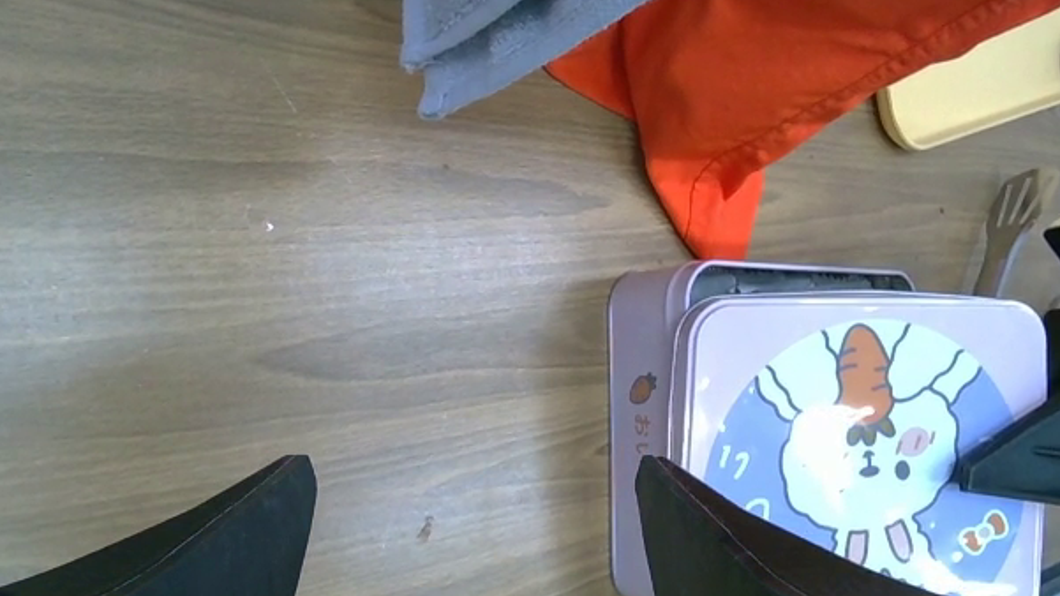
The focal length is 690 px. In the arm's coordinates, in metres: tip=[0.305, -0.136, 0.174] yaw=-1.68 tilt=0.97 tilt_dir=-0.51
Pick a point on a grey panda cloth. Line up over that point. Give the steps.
Grey panda cloth: at (487, 14)
Where the gripper would land: (296, 425)
Gap right in the image: about 0.022 m
Gap up in the image: about 0.120 m
Image right, in the arm's axes = (cos(yaw), sin(yaw)) = (cos(-1.68), sin(-1.68)) = (-0.109, -0.994)
Image up, in the arm's axes = (-sin(yaw), cos(yaw)) = (0.994, -0.109)
Move = gap right * image right + gap up * image up = 0.022 * (-0.109, -0.994) + 0.120 * (0.994, -0.109) = (0.117, -0.035) m
Target = tip + move = (0.305, -0.136) + (0.117, -0.035) = (0.422, -0.171) m
Distance to move = sqrt(0.117^2 + (-0.035)^2) = 0.122 m
Lined up before moving (within 0.02 m)? 0.122 >= 0.02, so no
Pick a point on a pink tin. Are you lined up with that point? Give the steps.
Pink tin: at (824, 394)
Where the gripper would land: (296, 425)
Gap right in the image: about 0.211 m
Gap up in the image: about 0.013 m
Image right, in the arm's axes = (cos(yaw), sin(yaw)) = (cos(-1.68), sin(-1.68)) = (-0.109, -0.994)
Image up, in the arm's axes = (-sin(yaw), cos(yaw)) = (0.994, -0.109)
Move = gap right * image right + gap up * image up = 0.211 * (-0.109, -0.994) + 0.013 * (0.994, -0.109) = (-0.010, -0.211) m
Target = tip + move = (0.305, -0.136) + (-0.010, -0.211) = (0.295, -0.347) m
Distance to move = sqrt((-0.010)^2 + (-0.211)^2) = 0.211 m
Lined up (within 0.02 m)? 0.211 >= 0.02, so no
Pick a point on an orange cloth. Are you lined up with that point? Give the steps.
Orange cloth: at (762, 48)
Where the gripper would land: (296, 425)
Gap right in the image: about 0.166 m
Gap up in the image: about 0.156 m
Image right, in the arm's axes = (cos(yaw), sin(yaw)) = (cos(-1.68), sin(-1.68)) = (-0.109, -0.994)
Image up, in the arm's axes = (-sin(yaw), cos(yaw)) = (0.994, -0.109)
Move = gap right * image right + gap up * image up = 0.166 * (-0.109, -0.994) + 0.156 * (0.994, -0.109) = (0.137, -0.182) m
Target = tip + move = (0.305, -0.136) + (0.137, -0.182) = (0.442, -0.318) m
Distance to move = sqrt(0.137^2 + (-0.182)^2) = 0.228 m
Lined up (within 0.02 m)? 0.228 >= 0.02, so no
